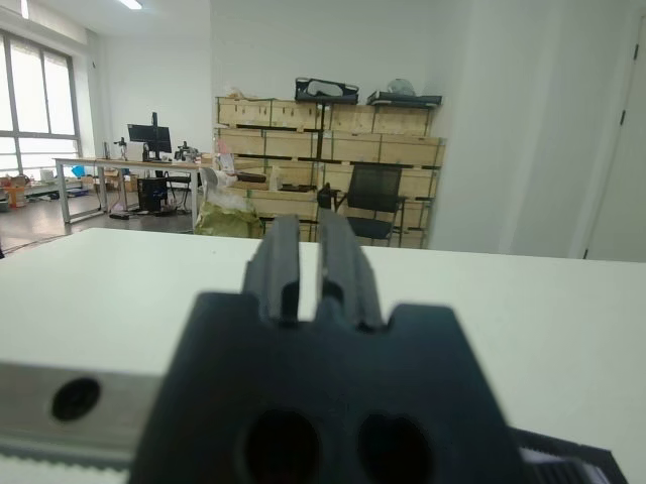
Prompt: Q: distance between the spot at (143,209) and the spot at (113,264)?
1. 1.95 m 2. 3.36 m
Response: 2. 3.36 m

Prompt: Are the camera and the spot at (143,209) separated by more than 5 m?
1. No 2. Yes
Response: 1. No

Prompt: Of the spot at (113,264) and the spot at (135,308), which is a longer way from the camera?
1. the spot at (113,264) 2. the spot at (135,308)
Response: 1. the spot at (113,264)

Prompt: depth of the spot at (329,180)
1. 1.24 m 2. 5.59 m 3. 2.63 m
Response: 3. 2.63 m

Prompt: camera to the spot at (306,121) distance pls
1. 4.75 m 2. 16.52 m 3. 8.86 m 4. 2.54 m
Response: 4. 2.54 m

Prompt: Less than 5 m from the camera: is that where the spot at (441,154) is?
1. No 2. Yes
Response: 2. Yes

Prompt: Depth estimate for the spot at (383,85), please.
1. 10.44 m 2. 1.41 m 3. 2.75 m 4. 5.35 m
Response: 3. 2.75 m

